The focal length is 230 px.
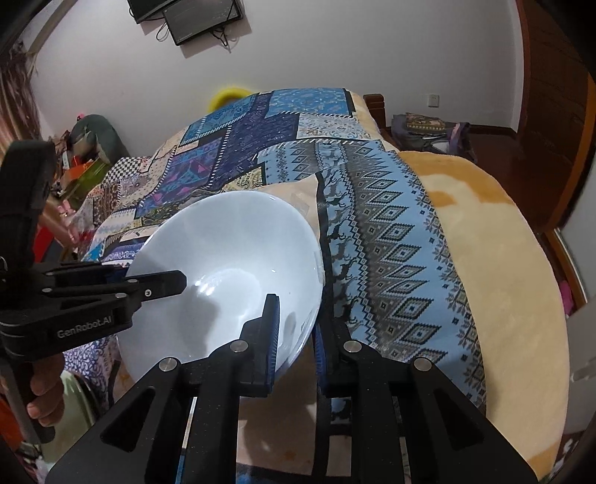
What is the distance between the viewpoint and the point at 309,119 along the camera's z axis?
15.66 inches

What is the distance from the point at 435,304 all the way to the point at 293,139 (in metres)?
0.333

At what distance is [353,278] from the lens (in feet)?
0.471

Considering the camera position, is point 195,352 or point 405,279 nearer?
point 405,279

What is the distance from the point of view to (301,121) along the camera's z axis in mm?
394

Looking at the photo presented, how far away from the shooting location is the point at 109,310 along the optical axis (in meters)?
0.086

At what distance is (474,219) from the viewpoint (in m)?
0.115

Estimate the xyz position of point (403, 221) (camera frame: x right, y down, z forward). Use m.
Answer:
(0.073, -0.017, 0.138)

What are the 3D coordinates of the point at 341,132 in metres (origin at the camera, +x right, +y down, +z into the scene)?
(0.085, -0.198, 0.353)

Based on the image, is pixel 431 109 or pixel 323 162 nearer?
pixel 323 162

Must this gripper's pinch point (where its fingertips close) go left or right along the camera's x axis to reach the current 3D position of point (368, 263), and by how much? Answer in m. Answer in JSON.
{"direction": "right", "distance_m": 0.048}

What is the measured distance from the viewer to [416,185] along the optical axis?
0.147 m

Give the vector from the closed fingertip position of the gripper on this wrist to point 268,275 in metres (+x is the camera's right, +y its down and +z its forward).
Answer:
(-0.017, -0.018, 0.024)

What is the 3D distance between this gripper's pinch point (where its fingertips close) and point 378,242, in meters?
0.071

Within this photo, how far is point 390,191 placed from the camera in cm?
15.4

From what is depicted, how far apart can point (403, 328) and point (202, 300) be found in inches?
5.54

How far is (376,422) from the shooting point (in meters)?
0.042

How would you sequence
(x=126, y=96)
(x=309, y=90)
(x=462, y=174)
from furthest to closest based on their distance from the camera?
(x=126, y=96) > (x=309, y=90) > (x=462, y=174)

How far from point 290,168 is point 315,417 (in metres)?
0.301

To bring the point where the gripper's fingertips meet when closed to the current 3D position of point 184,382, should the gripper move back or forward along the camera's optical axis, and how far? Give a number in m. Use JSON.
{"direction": "back", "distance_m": 0.069}

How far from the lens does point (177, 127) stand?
4.089 feet

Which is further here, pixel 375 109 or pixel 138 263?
pixel 375 109

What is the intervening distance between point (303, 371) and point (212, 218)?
0.123 metres

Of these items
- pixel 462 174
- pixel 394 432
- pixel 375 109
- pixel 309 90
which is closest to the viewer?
pixel 394 432

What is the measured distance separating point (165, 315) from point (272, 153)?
0.287m

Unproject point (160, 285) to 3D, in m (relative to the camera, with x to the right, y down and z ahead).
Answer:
(-0.093, 0.026, 0.143)

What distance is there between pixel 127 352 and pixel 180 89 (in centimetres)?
150.4
